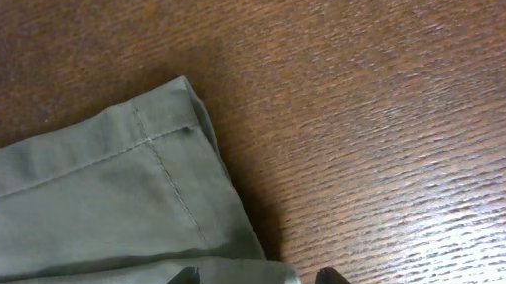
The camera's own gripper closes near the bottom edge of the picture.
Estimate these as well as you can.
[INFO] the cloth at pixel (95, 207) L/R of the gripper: left
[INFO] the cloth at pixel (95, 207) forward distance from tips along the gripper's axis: 22 mm
